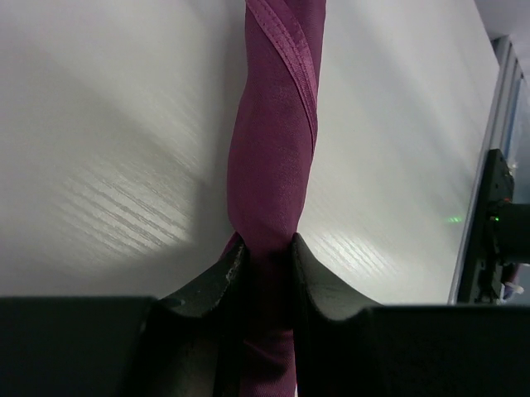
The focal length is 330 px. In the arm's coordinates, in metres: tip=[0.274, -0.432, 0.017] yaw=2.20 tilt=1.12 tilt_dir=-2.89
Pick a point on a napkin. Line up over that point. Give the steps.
Napkin: at (273, 149)
Where the gripper would land: (250, 240)
Offset right in the image ≈ -0.010 m (measured parallel to the ground, though from here the point appears right of the landing spot)
Offset up in the image ≈ 0.038 m
Image right, in the arm's axes = (cos(yaw), sin(yaw)) = (cos(2.20), sin(2.20)) = (-0.589, 0.808)
Image up, in the arm's axes = (-sin(yaw), cos(yaw)) = (-0.808, -0.589)
Move = offset right * image right + offset up * image up = -0.010 * (-0.589, 0.808) + 0.038 * (-0.808, -0.589) = (-0.025, -0.030) m
New position = tip + move = (0.274, -0.432) + (-0.025, -0.030) = (0.249, -0.462) m
Distance to move = sqrt((-0.025)^2 + (-0.030)^2) = 0.039 m
Lined up already (within 0.02 m)? 0.039 >= 0.02, so no
